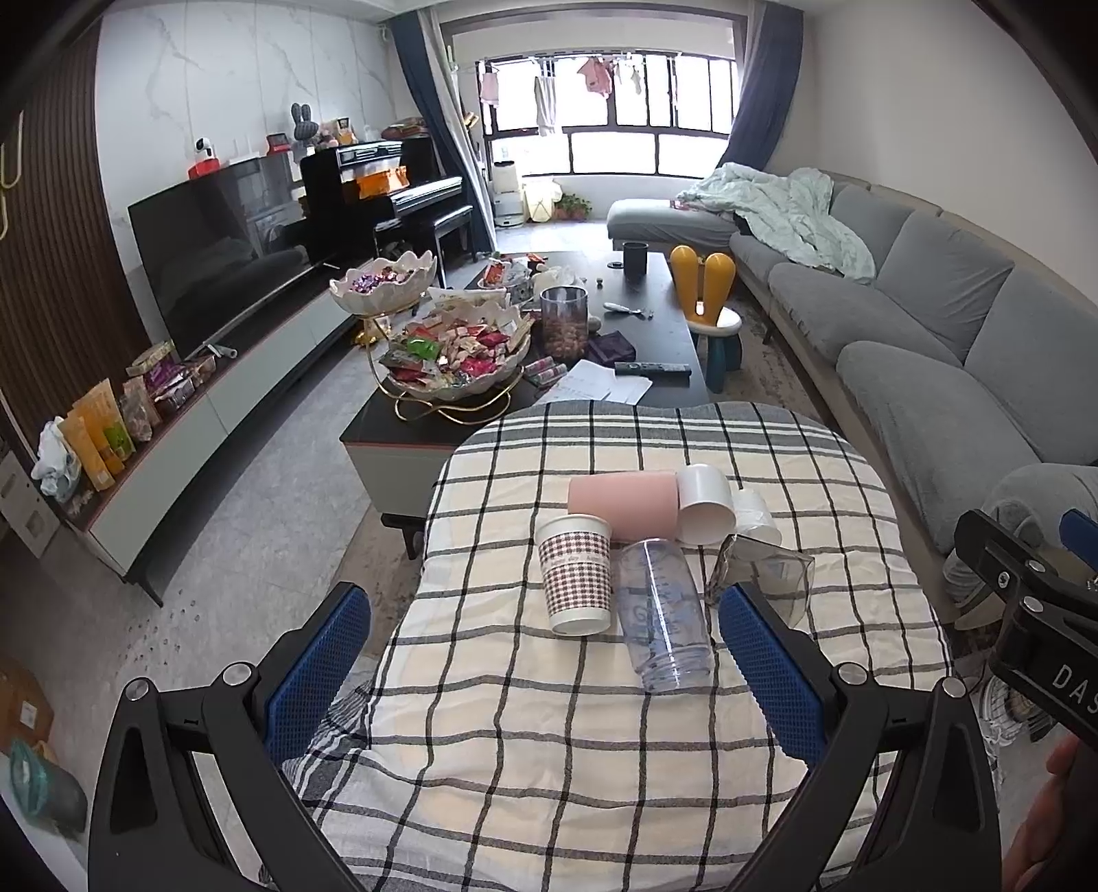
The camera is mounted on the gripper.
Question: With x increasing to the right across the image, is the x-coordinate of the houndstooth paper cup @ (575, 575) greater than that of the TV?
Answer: yes

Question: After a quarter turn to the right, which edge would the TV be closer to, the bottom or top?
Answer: top

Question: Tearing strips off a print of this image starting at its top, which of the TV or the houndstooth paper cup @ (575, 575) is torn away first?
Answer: the TV

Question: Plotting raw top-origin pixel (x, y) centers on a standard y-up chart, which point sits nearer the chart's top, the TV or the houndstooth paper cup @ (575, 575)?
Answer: the houndstooth paper cup

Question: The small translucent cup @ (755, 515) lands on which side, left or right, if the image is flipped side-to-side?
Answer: left

